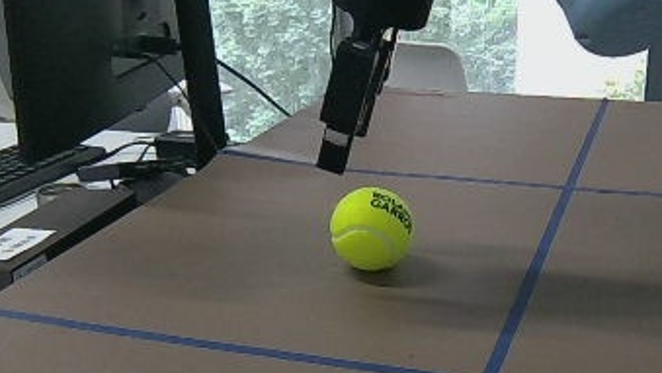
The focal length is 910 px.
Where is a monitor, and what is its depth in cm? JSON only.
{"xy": [108, 12], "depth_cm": 101.8}
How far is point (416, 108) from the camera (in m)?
1.236
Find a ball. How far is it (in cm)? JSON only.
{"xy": [373, 223], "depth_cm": 71.8}
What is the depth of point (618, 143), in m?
1.076
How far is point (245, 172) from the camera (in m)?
0.985
